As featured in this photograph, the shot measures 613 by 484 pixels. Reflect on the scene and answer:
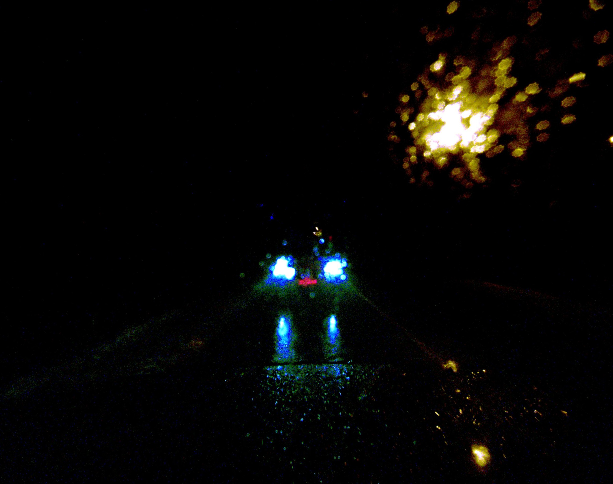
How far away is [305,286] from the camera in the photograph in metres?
6.16

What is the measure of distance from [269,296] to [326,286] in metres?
2.20

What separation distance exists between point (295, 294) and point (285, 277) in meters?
0.59

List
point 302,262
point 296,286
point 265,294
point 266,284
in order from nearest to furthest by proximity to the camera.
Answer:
point 296,286
point 302,262
point 265,294
point 266,284

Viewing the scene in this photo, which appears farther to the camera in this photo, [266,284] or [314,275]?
[266,284]

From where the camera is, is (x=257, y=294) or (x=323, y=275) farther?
(x=257, y=294)

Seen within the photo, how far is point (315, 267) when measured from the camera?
21.3ft

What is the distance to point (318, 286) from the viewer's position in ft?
20.4

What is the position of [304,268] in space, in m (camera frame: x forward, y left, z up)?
(6.44, 0.06, -0.76)

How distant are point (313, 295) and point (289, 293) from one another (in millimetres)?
661

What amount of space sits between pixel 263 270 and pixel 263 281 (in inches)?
158

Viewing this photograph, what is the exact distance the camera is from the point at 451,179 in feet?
38.7

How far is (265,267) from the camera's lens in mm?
16353

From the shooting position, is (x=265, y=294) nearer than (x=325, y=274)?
No

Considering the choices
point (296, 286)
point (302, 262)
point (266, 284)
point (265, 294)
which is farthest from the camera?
point (266, 284)

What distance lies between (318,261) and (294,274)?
1.11 metres

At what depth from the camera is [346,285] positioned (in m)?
8.94

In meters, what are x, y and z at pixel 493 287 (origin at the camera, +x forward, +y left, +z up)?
(8.20, -6.68, -1.65)

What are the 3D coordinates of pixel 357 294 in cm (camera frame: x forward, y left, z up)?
(730, -162, -167)

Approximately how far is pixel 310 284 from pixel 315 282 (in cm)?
16

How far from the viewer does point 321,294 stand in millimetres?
7281

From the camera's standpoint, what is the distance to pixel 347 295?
720 centimetres

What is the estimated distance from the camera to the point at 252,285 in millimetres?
9270
